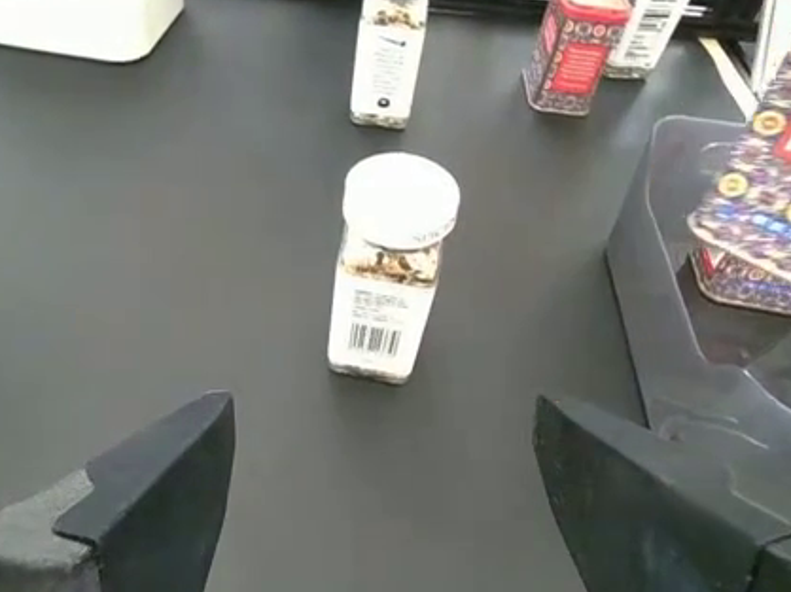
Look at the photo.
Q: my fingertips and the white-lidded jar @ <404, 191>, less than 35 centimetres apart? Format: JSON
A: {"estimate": true}
